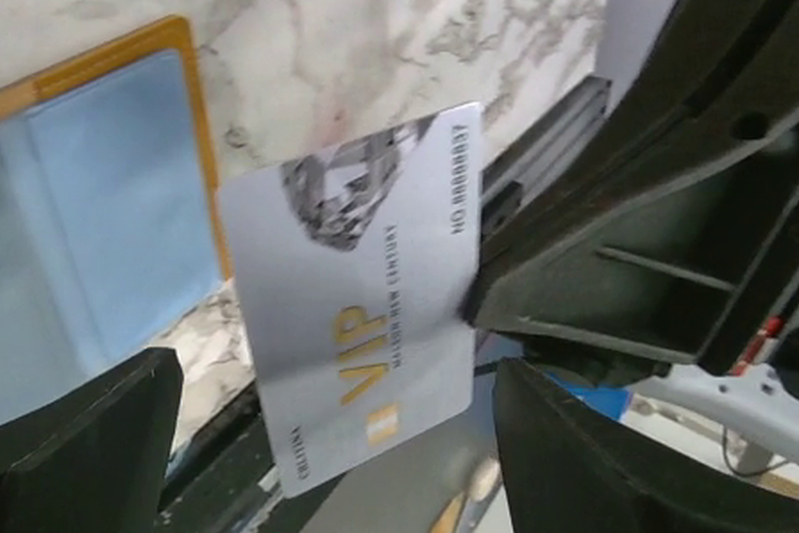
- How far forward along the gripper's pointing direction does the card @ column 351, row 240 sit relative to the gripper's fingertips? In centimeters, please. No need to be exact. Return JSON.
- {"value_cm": 1}
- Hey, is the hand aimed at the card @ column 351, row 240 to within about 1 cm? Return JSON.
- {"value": false}
